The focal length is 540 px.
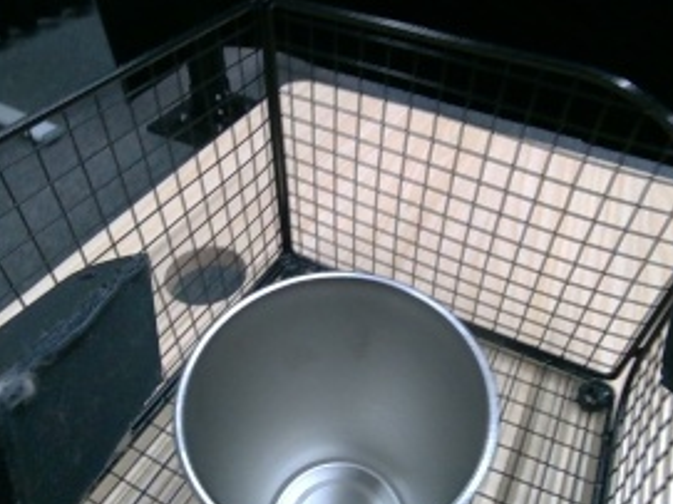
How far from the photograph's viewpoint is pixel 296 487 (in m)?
0.243

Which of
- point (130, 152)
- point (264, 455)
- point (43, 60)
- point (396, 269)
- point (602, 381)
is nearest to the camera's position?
point (264, 455)

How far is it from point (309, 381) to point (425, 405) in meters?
0.045

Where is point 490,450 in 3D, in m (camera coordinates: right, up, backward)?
(0.038, -0.049, -0.131)

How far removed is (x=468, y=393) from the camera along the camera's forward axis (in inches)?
6.25

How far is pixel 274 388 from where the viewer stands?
197mm

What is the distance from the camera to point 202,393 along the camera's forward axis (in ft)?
0.527

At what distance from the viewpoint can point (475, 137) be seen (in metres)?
0.450

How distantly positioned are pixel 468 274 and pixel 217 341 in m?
0.219

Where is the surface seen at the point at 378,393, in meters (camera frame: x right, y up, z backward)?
(0.016, -0.053, -0.202)

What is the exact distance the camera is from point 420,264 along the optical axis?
0.339m

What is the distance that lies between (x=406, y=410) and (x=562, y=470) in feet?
0.348

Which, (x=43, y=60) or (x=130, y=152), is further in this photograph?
(x=43, y=60)

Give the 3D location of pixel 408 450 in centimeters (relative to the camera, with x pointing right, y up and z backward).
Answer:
(2.8, -7.7, -20.9)

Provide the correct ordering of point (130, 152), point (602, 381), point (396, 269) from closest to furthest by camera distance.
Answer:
1. point (602, 381)
2. point (396, 269)
3. point (130, 152)

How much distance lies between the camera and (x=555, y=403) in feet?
0.905

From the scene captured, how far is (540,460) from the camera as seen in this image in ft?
0.839

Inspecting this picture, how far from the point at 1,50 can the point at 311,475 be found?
2.379 metres

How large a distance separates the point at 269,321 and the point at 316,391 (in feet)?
0.151

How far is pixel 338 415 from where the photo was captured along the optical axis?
0.711ft

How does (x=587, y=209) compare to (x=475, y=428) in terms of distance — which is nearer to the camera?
(x=475, y=428)

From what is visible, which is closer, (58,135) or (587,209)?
(587,209)

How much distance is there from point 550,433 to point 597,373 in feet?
0.138
